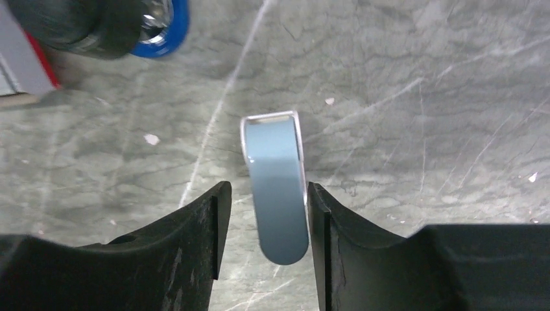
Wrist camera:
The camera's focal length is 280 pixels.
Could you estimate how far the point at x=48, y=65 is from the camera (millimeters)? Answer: Roughly 127 mm from the viewpoint.
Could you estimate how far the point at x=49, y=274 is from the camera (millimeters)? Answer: Roughly 38 mm from the viewpoint.
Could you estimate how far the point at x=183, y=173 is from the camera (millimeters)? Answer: Roughly 163 mm from the viewpoint.
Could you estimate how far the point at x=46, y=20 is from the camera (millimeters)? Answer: Roughly 71 mm from the viewpoint.
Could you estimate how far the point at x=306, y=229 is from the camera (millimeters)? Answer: Roughly 128 mm from the viewpoint.
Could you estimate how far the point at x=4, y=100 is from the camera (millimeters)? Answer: Roughly 138 mm from the viewpoint.
